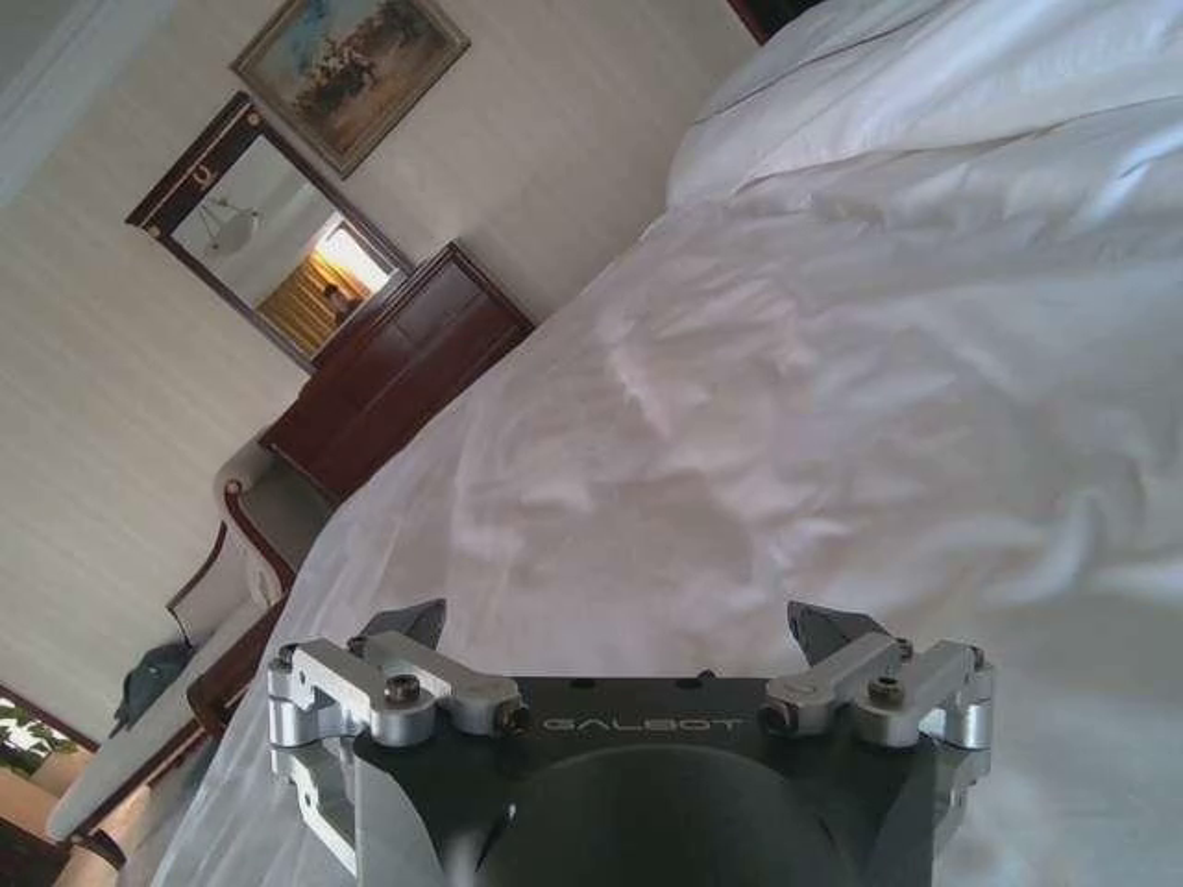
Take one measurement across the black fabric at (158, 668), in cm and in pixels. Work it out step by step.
Actual size ≈ 45.0 cm
Endpoints: (115, 714), (182, 643)
Apparent size = √((182 - 115)² + (714 - 643)²) = 98 px
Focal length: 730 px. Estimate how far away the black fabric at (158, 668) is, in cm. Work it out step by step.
Distance = focal length × actual size / apparent size = 730 × 45.0 / 98 = 335.2 cm
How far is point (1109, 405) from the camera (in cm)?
30.5
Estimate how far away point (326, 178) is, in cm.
312.8
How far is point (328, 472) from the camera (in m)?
3.08
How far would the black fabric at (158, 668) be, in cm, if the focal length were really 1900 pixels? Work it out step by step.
Distance = focal length × actual size / apparent size = 1900 × 45.0 / 98 = 872.4 cm
